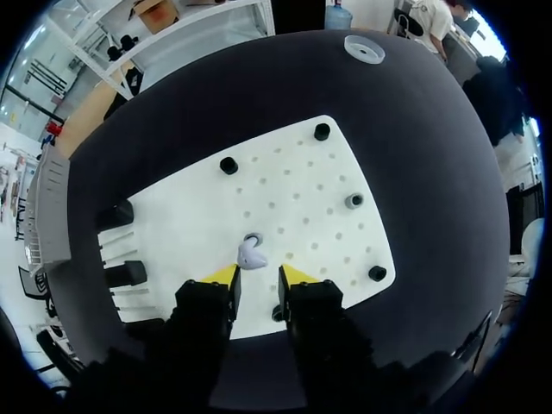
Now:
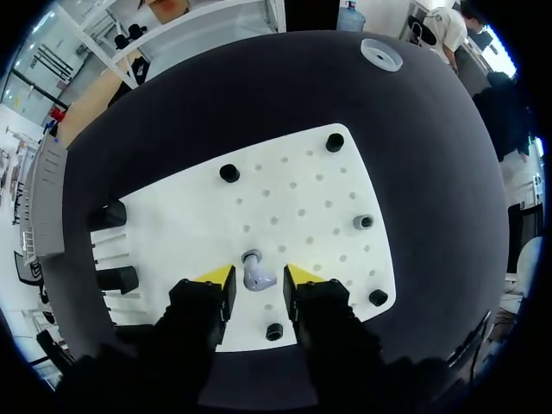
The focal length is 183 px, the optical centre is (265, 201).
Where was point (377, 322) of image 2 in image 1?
[377, 301]
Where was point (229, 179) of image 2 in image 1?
[229, 171]
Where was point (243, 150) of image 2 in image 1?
[240, 145]
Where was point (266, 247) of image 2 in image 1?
[266, 229]
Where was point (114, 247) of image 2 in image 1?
[122, 245]
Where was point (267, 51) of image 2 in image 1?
[256, 54]
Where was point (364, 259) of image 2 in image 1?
[359, 236]
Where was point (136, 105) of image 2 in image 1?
[135, 113]
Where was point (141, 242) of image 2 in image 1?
[148, 238]
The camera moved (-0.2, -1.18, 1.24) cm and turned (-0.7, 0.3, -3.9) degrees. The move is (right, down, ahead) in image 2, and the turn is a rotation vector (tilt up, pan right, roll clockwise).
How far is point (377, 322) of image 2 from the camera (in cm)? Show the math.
In image 1: (377, 301)
Lens distortion: too large to triangulate
Estimated depth ≈ 10.8 cm
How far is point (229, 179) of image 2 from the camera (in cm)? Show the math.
In image 1: (229, 171)
Lens distortion: small
Corrected for the turn = (229, 171) rotated by (0.7, -0.3, 3.9) degrees = (230, 166)
Shift in y = 166 − 179 = -13 px
Pixels from centre = 166 − 201 = -35 px
Depth = (focal length × move down − pixels from centre × move ahead) ÷ shift = (183 × (-1.18) − (-35) × 1.24) ÷ (-13) = (-215.94 − (-43.4)) ÷ (-13) = -172.54 ÷ (-13) = 13.3 cm
